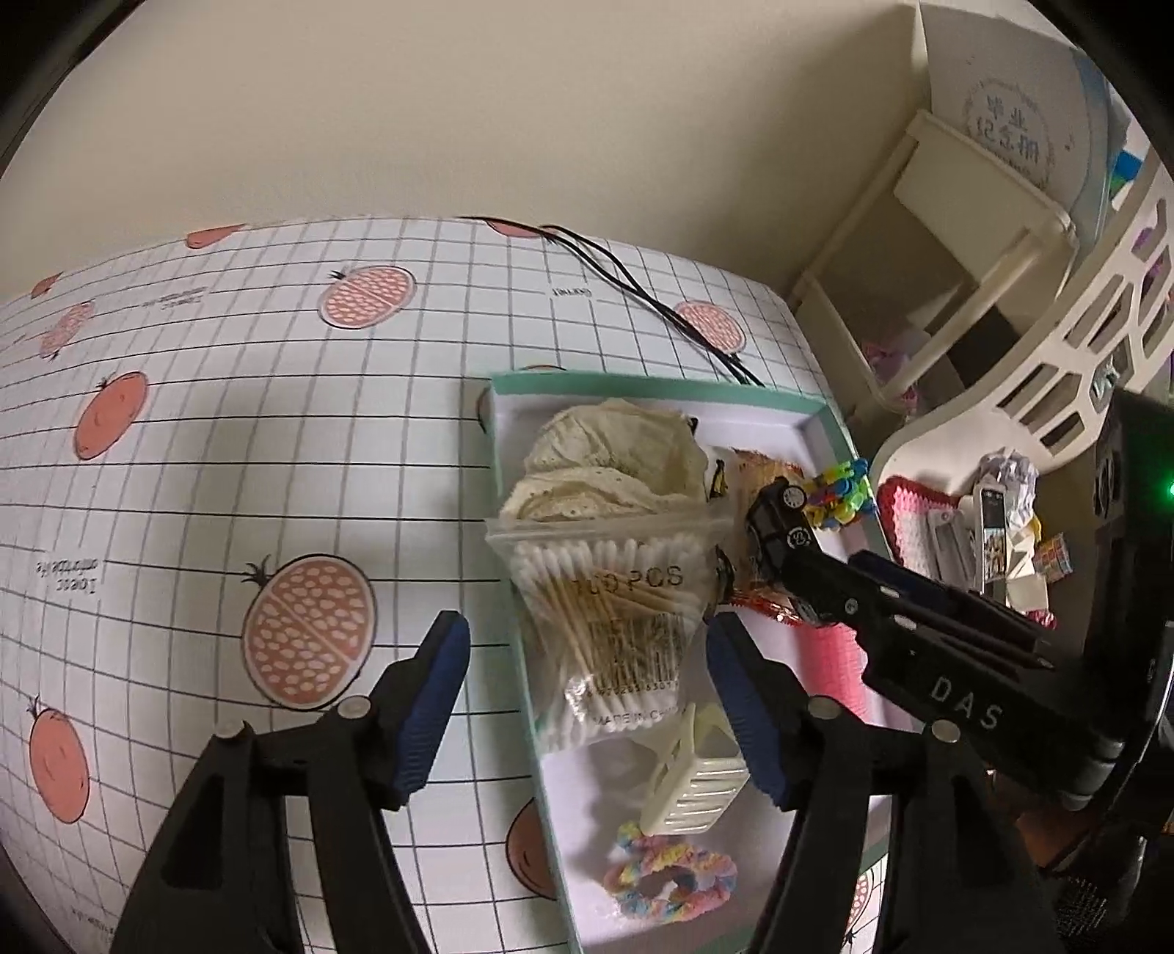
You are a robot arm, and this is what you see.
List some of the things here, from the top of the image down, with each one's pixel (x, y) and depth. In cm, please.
- cream fabric bundle: [660, 450], 19.5 cm
- colorful plastic toy: [838, 497], 23.5 cm
- bag of cotton swabs: [615, 606], 15.3 cm
- white plastic clip: [701, 769], 12.7 cm

